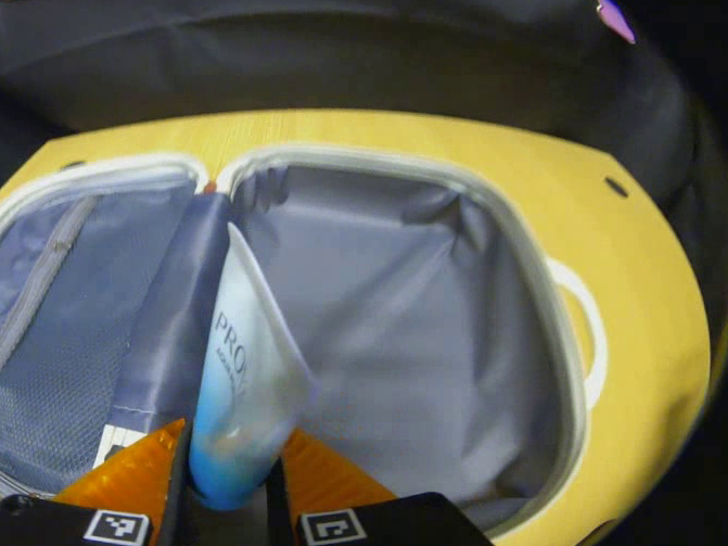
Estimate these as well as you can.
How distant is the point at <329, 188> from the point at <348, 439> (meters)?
0.197

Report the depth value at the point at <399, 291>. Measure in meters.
0.240

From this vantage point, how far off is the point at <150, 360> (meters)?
0.115

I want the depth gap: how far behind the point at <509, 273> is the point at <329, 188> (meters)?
0.036

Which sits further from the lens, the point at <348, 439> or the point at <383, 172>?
point at <383, 172>

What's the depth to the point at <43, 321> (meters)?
0.132

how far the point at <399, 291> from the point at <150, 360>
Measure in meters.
0.168

